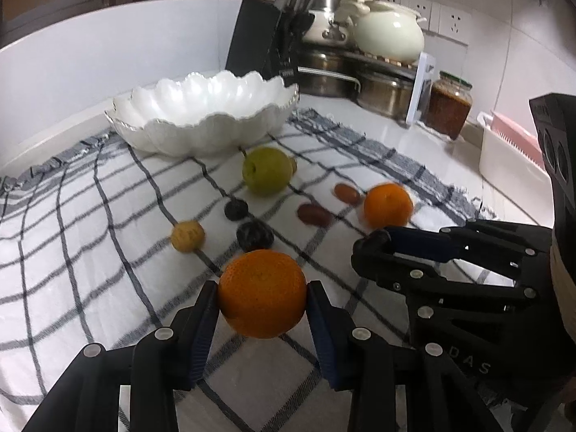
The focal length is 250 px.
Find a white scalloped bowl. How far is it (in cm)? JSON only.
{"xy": [216, 119], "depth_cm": 23.1}
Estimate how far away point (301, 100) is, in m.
0.504
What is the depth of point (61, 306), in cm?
14.7
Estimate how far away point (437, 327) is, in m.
0.068
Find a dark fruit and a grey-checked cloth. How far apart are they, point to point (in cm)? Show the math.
Dark fruit: pixel (254, 235), depth ≈ 18.6 cm
Grey-checked cloth: pixel (71, 261), depth ≈ 18.1 cm
Difference in the image plane ≈ 17.3 cm
Depth difference = 18.6 − 18.1 = 0.5 cm
Total distance = √(difference in the image plane² + depth difference²) = √(17.3² + 0.5²) = 17.3 cm
